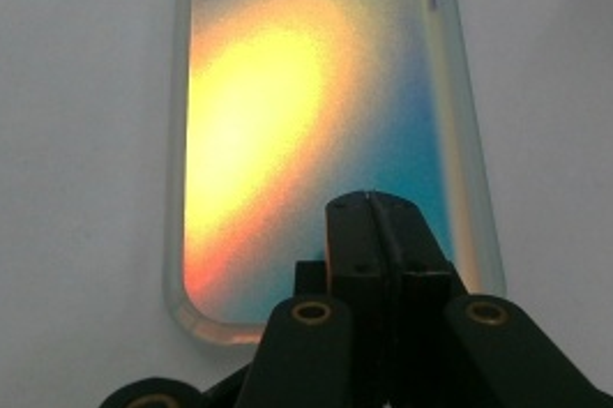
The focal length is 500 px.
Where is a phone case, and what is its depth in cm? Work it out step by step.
Pixel: (323, 111)
Edge pixels: (173, 147), (480, 147)
Size in pixels = 480 - 173 = 307 px
Real size ~ 8.1 cm
Distance from the camera = focal length * real size / size in pixels = 500 * 8.1 / 307 = 13.2 cm
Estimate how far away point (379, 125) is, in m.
0.13
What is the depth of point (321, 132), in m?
0.12
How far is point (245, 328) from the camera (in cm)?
10.5
